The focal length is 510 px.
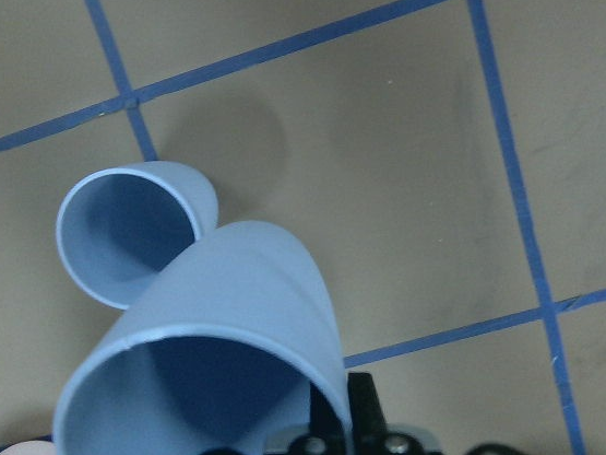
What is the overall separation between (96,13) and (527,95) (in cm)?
29.5

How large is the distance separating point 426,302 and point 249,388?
0.701 feet

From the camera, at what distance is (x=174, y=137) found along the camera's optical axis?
0.358 metres

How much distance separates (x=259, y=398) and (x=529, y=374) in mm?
279

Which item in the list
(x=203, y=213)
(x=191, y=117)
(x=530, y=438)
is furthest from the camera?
(x=530, y=438)

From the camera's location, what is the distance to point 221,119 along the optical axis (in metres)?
0.353

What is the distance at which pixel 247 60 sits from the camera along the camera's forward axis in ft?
1.121

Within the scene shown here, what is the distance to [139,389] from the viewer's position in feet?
0.577

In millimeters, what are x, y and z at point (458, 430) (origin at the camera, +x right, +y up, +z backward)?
(125, -163, -410)

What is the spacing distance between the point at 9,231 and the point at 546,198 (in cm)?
39.5

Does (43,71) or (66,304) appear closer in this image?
(43,71)

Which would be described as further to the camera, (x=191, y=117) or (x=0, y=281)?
(x=0, y=281)

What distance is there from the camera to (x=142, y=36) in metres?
0.341

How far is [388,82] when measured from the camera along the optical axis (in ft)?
1.120

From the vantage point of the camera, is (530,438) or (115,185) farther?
(530,438)

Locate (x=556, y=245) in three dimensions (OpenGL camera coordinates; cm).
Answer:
(18.2, -1.3, -36.5)

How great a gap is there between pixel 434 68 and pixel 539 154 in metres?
0.095

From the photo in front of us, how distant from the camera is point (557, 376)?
39.3 centimetres

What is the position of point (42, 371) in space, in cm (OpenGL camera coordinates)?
(-21.3, -11.7, -41.5)

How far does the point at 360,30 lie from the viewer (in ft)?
1.094

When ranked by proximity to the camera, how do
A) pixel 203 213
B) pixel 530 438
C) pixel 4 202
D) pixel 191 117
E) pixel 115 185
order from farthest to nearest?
pixel 530 438, pixel 4 202, pixel 191 117, pixel 115 185, pixel 203 213

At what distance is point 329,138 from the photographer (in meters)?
0.353

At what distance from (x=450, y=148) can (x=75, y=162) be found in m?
0.267
